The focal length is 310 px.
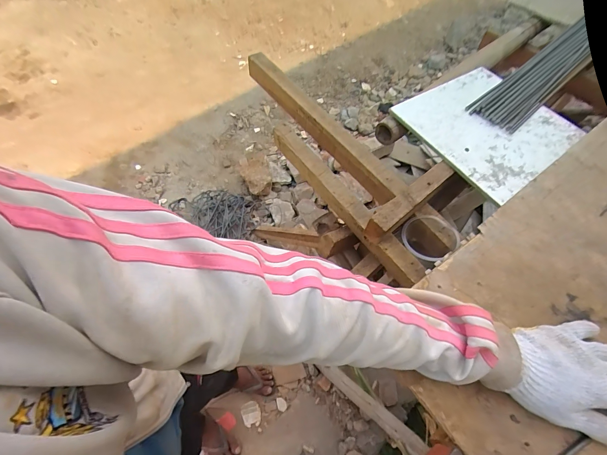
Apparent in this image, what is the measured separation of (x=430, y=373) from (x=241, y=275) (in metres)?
0.240

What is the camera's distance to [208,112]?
6.447ft

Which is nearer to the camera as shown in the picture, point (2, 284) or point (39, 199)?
point (2, 284)

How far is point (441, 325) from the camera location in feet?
1.001

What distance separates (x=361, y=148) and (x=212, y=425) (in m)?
1.139

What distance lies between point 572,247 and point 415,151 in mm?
1582

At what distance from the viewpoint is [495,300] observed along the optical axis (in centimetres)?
41.3

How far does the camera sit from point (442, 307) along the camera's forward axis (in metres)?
0.332

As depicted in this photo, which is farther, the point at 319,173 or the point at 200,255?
the point at 319,173

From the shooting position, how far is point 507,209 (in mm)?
488

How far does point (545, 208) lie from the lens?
1.608 feet

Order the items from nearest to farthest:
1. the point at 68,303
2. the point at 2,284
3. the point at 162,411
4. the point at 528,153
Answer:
the point at 2,284
the point at 68,303
the point at 162,411
the point at 528,153

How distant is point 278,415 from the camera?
1180 mm

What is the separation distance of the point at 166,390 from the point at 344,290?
1.211 feet

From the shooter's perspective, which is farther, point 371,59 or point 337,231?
point 371,59

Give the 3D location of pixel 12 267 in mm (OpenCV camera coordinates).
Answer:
(-133, 18, 140)

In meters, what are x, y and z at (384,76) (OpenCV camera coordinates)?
(0.651, -1.218, 2.461)

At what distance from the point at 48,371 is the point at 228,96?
247.4 centimetres

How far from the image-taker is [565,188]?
50.9cm

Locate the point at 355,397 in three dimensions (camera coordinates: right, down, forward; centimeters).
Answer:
(18.3, 59.9, 107.4)

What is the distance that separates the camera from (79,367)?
0.549ft

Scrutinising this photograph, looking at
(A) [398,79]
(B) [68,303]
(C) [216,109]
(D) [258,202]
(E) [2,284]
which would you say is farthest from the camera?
(A) [398,79]

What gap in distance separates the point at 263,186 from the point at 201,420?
1058 mm
